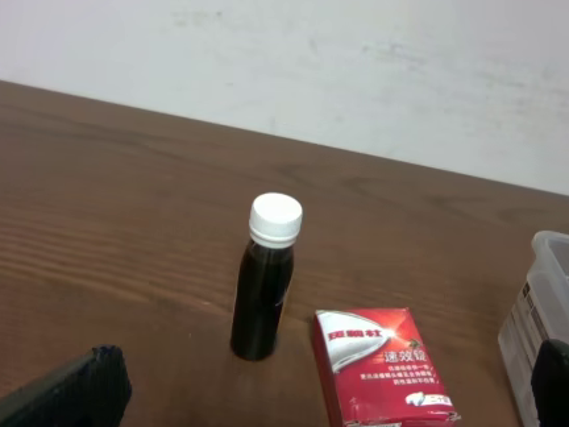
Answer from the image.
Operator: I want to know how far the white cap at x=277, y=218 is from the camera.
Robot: 235 millimeters
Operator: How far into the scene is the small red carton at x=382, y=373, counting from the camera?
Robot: 256 millimeters
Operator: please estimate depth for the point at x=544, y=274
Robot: 273 millimeters
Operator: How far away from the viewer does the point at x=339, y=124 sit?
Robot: 576 millimeters
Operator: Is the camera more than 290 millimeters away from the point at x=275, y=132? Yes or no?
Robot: yes
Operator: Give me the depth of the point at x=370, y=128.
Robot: 573 millimeters
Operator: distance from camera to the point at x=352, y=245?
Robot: 420 millimeters
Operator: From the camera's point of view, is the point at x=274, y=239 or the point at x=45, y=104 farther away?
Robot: the point at x=45, y=104
